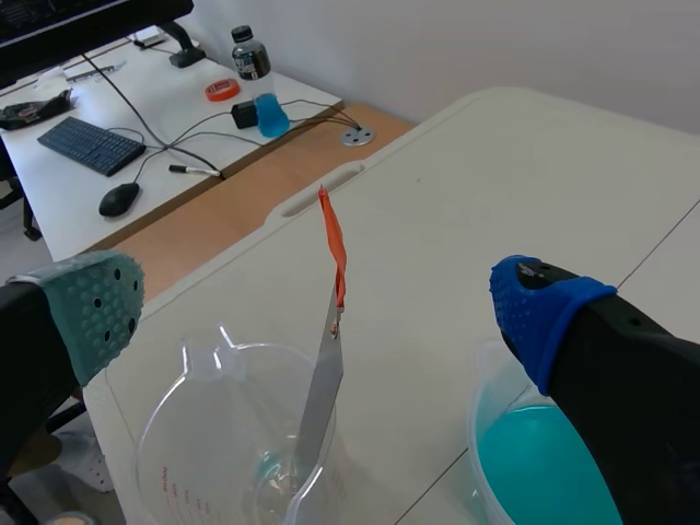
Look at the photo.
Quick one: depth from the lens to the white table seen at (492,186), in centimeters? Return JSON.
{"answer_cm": 40.0}
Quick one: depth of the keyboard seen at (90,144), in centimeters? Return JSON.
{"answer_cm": 104.1}
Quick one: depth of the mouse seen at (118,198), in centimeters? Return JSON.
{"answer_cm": 84.2}
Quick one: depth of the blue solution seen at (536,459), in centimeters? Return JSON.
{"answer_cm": 22.0}
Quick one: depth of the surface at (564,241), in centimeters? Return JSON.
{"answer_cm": 34.4}
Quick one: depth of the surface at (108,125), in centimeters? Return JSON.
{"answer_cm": 113.6}
